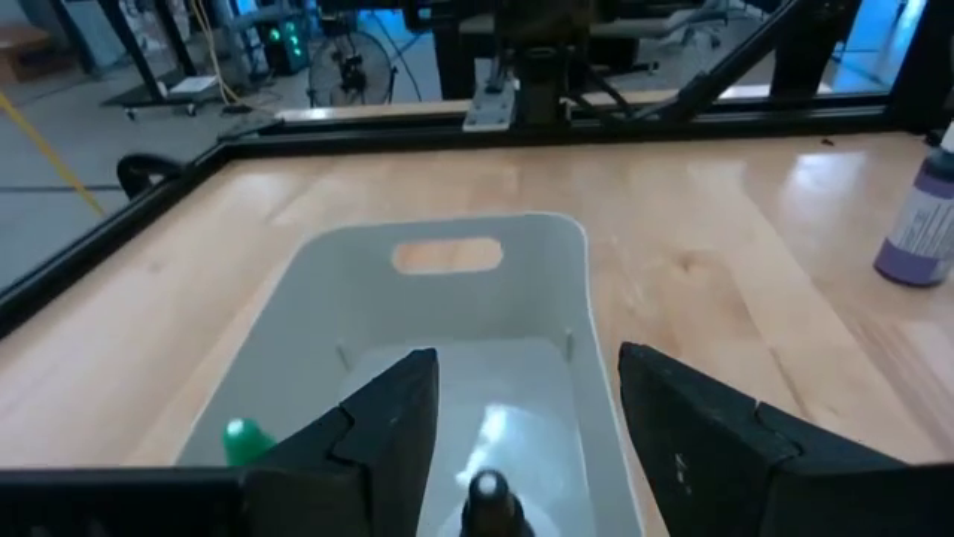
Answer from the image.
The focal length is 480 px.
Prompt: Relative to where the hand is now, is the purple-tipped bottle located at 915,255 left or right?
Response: It's right for the purple-tipped bottle located at 915,255.

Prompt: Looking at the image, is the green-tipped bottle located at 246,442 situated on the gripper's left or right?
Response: Left, that's it.

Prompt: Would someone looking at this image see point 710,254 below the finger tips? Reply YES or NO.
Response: NO.

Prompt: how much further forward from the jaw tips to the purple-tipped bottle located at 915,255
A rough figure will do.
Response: About 7 in.

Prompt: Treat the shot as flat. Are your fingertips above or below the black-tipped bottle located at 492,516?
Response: The fingertips appear above the black-tipped bottle located at 492,516 in the shot.

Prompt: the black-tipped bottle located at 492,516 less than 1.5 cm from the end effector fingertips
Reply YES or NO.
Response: NO

